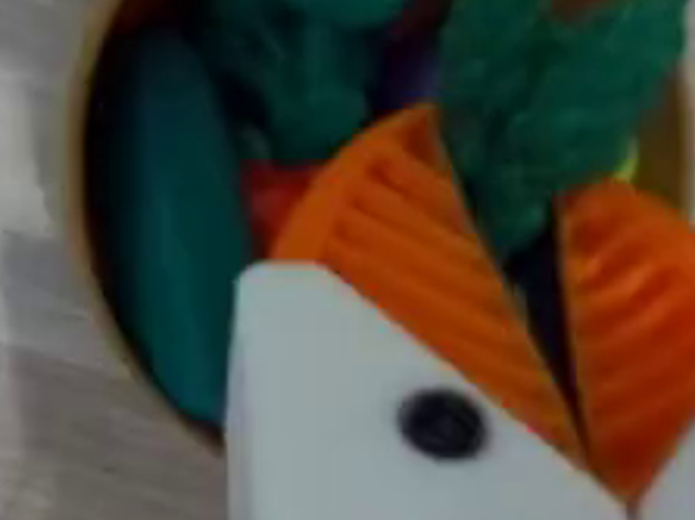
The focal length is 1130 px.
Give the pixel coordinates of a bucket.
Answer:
(110, 79)

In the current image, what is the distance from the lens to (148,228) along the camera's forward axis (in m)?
0.23

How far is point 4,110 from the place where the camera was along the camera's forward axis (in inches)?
11.94

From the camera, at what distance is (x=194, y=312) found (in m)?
0.23

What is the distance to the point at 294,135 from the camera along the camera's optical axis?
0.856ft

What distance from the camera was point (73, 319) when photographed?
31.0 cm

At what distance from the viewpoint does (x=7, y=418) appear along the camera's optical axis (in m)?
0.30

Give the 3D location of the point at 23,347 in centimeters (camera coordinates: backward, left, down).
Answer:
(-30.5, 8.9, 2.4)

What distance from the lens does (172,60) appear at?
249 mm

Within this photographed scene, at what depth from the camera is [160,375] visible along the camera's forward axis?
232 mm

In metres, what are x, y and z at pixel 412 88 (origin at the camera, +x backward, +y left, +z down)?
(-0.281, -0.016, -0.042)
